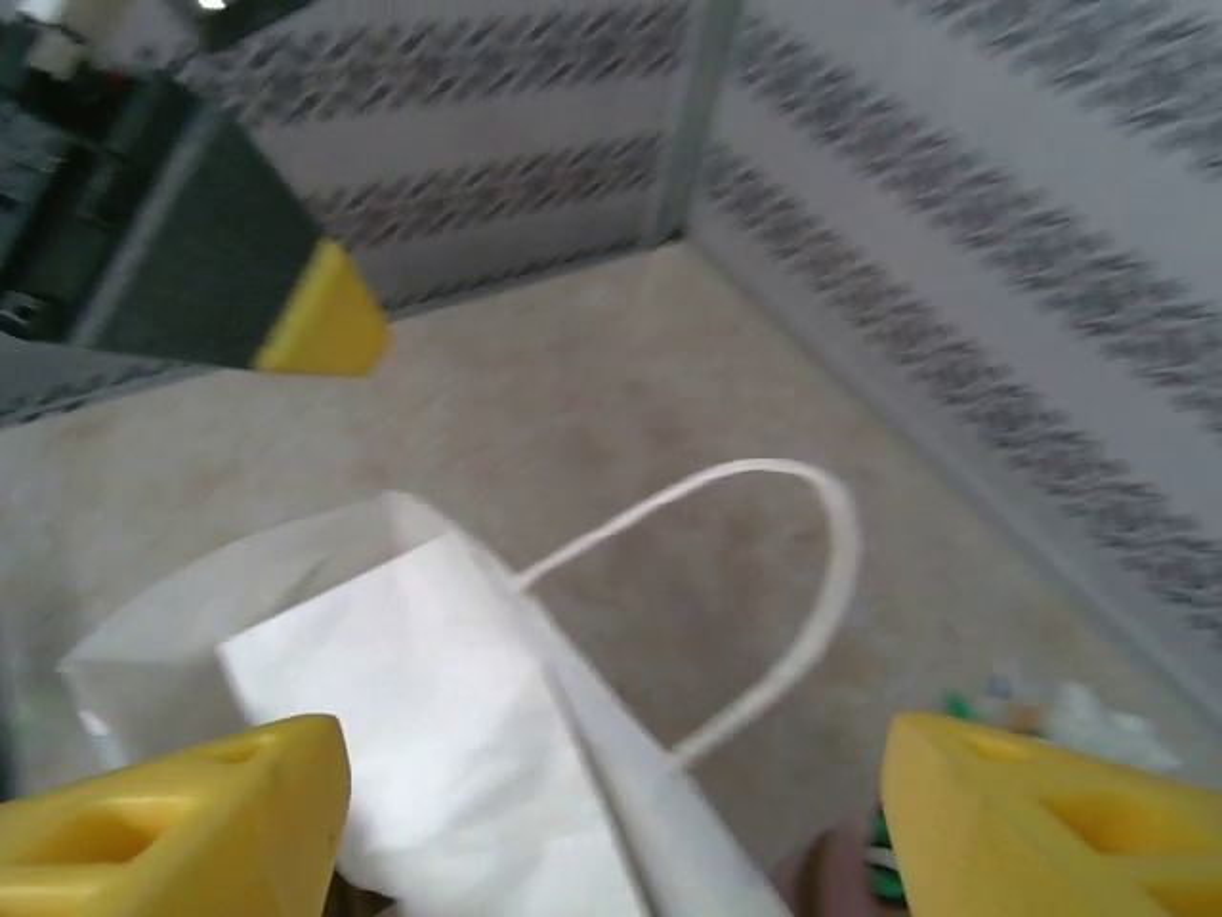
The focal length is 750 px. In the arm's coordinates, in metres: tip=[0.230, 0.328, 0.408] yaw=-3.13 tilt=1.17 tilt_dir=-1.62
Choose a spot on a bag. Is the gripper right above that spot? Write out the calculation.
Bag: at (382, 707)
Spot straight below the gripper: below the image
Error right in the image ~ -0.058 m
Error up in the image ~ 0.076 m
Image right, in the arm's axes = (cos(yaw), sin(yaw)) = (cos(-3.13), sin(-3.13)) = (-1.000, -0.012)
Image up, in the arm's axes = (-sin(yaw), cos(yaw)) = (0.012, -1.000)
Move = error right * image right + error up * image up = -0.058 * (-1.000, -0.012) + 0.076 * (0.012, -1.000) = (0.059, -0.075) m
Goal = tip + move = (0.230, 0.328) + (0.059, -0.075) = (0.289, 0.253) m
Distance to move = sqrt(0.059**2 + (-0.075)**2) = 0.095 m
Lined up (within 0.02 m)? 0.095 >= 0.02, so no
